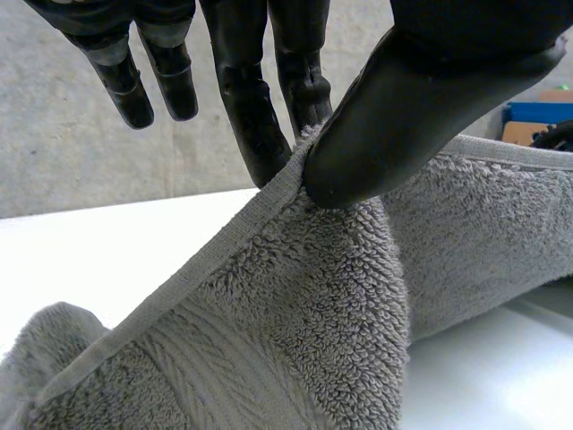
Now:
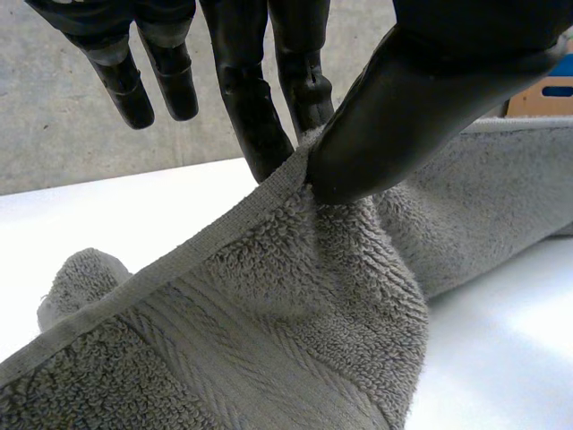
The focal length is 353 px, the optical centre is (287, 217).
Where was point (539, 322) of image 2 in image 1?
[547, 406]
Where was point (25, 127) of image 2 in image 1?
[12, 152]
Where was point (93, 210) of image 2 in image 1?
[74, 243]
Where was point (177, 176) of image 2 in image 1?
[167, 209]
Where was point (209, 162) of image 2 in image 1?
[202, 194]
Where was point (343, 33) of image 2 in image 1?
[342, 73]
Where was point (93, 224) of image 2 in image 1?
[72, 260]
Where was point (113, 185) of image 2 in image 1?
[99, 215]
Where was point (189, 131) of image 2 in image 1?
[183, 162]
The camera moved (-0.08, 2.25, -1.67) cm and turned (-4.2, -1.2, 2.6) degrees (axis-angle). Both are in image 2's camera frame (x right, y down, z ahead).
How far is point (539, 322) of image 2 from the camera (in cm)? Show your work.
In image 1: (547, 406)
Lens distortion: small
With the camera's turn undone = (547, 406) rotated by (4.2, 1.2, -2.6) degrees = (557, 365)
Parallax in y = 365 - 322 = 43 px
Pixels from centre = 365 - 217 = 148 px
Depth = (focal length × move down - pixels from centre × move ahead) / parallax = (353 × 2.25 - 148 × (-1.67)) / 43 = (794.25 - (-247.16)) / 43 = 1041.41 / 43 = 24.2 cm
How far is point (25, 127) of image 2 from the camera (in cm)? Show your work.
In image 1: (12, 152)
Lens distortion: small
With the camera's turn undone = (12, 152) rotated by (4.2, 1.2, -2.6) degrees = (16, 139)
Parallax in y = 139 - 127 = 12 px
Pixels from centre = 139 - 217 = -78 px
Depth = (focal length × move down - pixels from centre × move ahead) / parallax = (353 × 2.25 - (-78) × (-1.67)) / 12 = (794.25 - 130.26) / 12 = 663.99 / 12 = 55.3 cm
